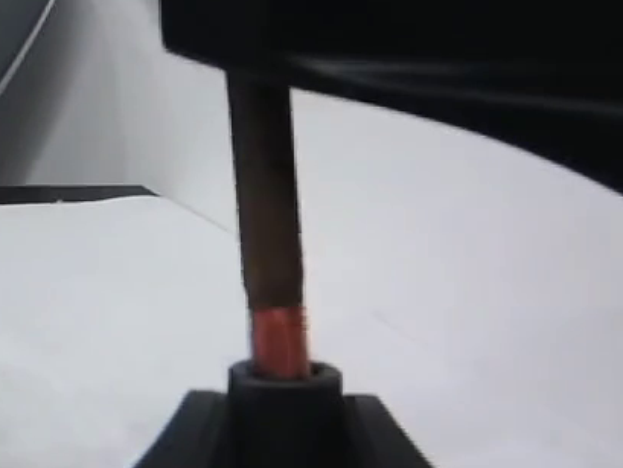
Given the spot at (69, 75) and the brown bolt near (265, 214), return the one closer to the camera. The brown bolt near (265, 214)
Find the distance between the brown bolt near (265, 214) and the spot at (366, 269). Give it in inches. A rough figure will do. 25in
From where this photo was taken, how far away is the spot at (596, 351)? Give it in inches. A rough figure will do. 25in
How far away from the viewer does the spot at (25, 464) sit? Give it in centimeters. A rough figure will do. 35cm
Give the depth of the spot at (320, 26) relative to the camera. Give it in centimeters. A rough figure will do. 9cm
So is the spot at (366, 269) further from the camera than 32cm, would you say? Yes
